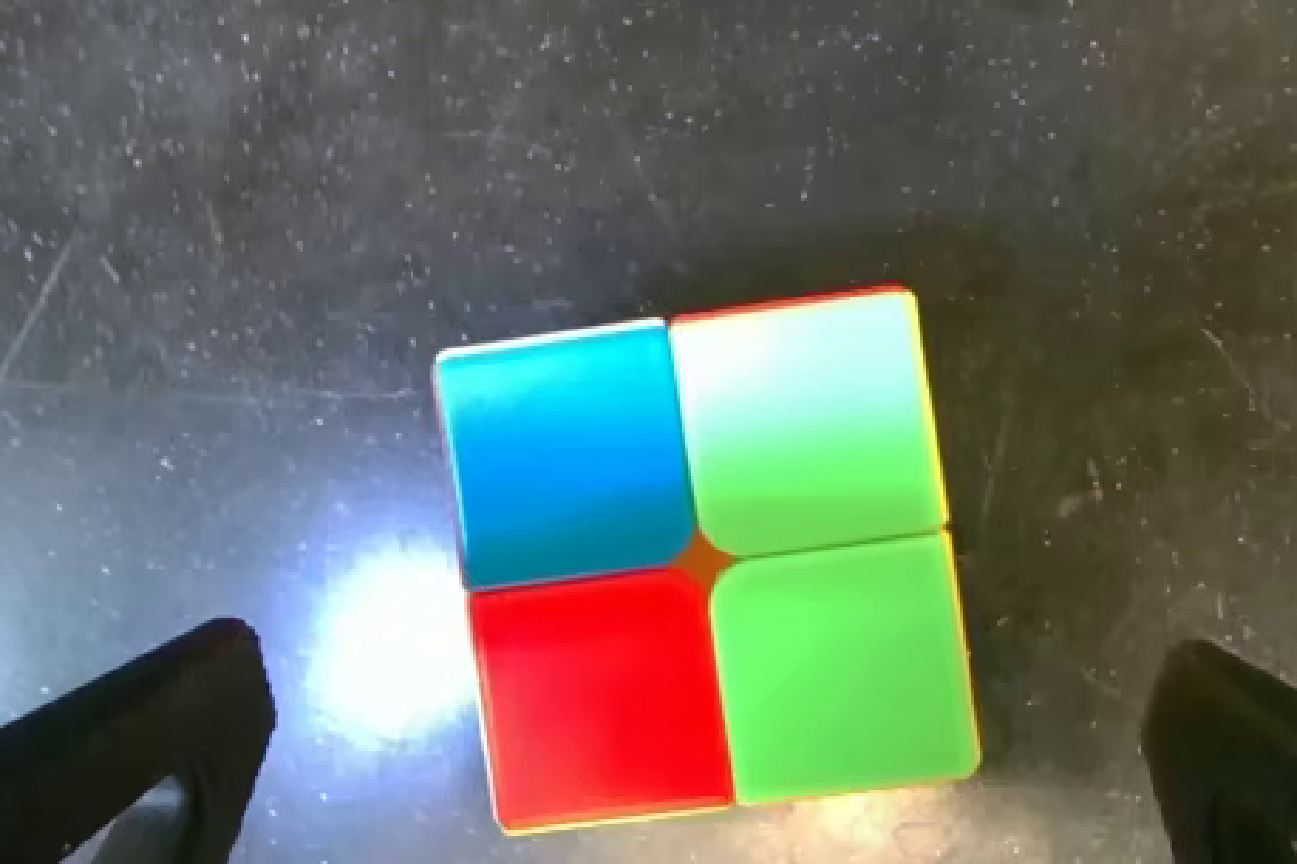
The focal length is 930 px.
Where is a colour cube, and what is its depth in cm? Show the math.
Location: (709, 576)
Edges: (674, 321), (739, 802)
Span in pixels = sqrt((739 - 674)**2 + (802 - 321)**2) = 485 px
Physical span ~ 4.8 cm
Depth = focal length * physical span / span in pixels = 930 * 4.8 / 485 = 9.2 cm
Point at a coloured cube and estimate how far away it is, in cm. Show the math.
Location: (559, 400)
Edges: (548, 335), (583, 576)
Span in pixels = sqrt((583 - 548)**2 + (576 - 335)**2) = 244 px
Physical span ~ 2.4 cm
Depth = focal length * physical span / span in pixels = 930 * 2.4 / 244 = 9.1 cm
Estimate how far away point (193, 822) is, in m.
0.084
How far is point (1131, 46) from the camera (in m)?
0.138
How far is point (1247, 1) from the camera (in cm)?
13.7
